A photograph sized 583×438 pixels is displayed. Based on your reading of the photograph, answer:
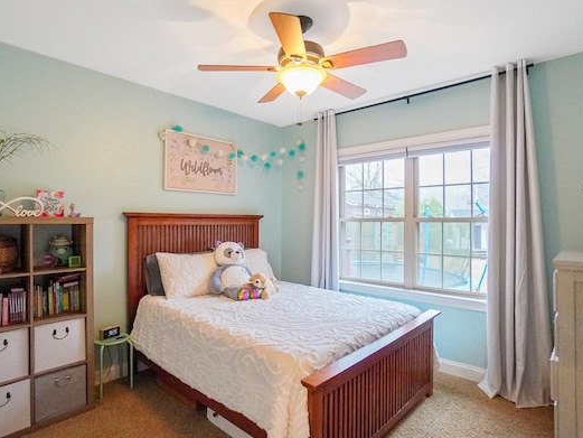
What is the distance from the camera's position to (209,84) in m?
2.93

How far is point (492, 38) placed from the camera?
2240mm

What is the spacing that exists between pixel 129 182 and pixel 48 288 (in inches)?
39.6

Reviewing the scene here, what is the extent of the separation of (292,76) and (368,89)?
1390 mm

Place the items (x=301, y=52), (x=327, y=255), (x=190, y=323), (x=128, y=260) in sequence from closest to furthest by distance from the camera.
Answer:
(x=301, y=52) < (x=190, y=323) < (x=128, y=260) < (x=327, y=255)

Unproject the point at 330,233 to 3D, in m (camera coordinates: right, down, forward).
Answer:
(0.40, 0.15, 3.63)

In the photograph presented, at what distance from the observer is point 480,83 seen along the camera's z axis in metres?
2.82

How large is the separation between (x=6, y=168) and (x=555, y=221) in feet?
12.5

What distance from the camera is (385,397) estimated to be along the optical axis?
2120 mm

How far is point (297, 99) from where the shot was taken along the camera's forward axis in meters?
3.30

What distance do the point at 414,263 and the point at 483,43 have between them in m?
1.86

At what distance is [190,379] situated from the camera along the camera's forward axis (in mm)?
2182

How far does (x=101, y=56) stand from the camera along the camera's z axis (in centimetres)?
242

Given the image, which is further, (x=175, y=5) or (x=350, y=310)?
(x=350, y=310)

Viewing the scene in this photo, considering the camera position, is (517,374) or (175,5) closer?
(175,5)

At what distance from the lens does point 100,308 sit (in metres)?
2.72

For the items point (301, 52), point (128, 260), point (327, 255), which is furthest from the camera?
point (327, 255)

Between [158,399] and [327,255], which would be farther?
[327,255]

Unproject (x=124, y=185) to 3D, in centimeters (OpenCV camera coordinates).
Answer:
(-138, -28, 285)

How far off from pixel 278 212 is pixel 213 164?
1071mm

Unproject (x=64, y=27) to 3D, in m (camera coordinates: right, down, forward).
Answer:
(-1.39, -1.17, 2.07)

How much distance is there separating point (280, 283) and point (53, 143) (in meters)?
2.20

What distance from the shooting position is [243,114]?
3.74 meters
